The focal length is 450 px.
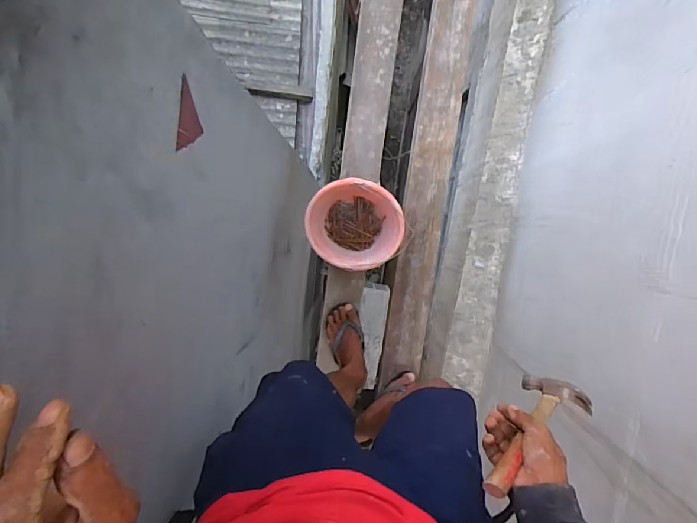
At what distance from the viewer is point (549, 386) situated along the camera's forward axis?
2.213 feet

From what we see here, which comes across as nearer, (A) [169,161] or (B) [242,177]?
(A) [169,161]

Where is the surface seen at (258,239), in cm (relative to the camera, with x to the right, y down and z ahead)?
(-20.8, -5.2, 103.5)

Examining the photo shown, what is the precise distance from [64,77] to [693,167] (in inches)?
33.15

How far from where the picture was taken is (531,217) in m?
1.266

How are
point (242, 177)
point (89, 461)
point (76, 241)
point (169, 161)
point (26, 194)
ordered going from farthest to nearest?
point (242, 177)
point (169, 161)
point (76, 241)
point (26, 194)
point (89, 461)

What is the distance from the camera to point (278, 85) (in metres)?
2.390

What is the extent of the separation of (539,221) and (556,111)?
11.94 inches

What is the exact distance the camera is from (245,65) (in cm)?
241.4

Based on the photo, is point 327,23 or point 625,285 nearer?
point 625,285

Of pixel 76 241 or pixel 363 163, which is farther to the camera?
pixel 363 163

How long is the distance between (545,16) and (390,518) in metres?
1.472

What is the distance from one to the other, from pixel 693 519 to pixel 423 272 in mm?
786

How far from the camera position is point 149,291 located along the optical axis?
1.592ft

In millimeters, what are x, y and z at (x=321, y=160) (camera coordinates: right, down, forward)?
(-143, -541, 2404)

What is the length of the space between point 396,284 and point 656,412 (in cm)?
70.8

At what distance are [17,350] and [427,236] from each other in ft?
3.573

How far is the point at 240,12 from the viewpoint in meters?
2.400

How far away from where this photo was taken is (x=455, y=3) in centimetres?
119.2

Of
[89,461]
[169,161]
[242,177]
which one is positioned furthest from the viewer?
[242,177]

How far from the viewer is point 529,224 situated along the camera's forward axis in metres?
1.257

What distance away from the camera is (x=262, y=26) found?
2417 millimetres

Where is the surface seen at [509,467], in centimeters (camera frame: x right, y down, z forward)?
(18.9, 24.2, 52.8)
